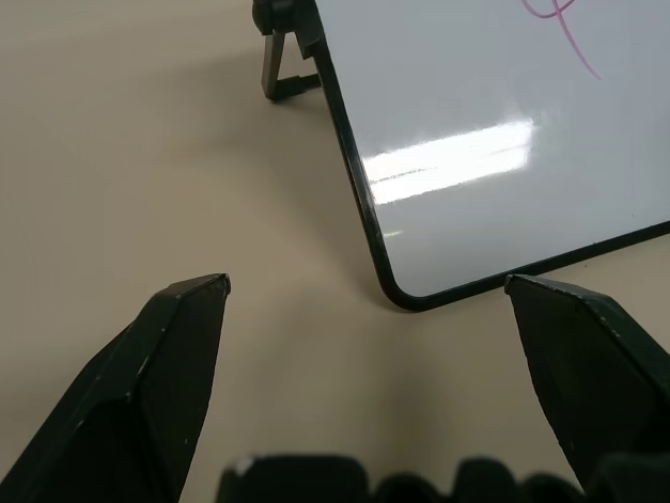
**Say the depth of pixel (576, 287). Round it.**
roughly 8 centimetres

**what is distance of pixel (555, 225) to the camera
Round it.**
roughly 15 centimetres

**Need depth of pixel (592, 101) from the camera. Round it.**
roughly 16 centimetres

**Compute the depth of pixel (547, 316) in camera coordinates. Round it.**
roughly 8 centimetres

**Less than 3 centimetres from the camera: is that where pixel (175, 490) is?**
no

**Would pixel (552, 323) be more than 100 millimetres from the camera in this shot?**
no

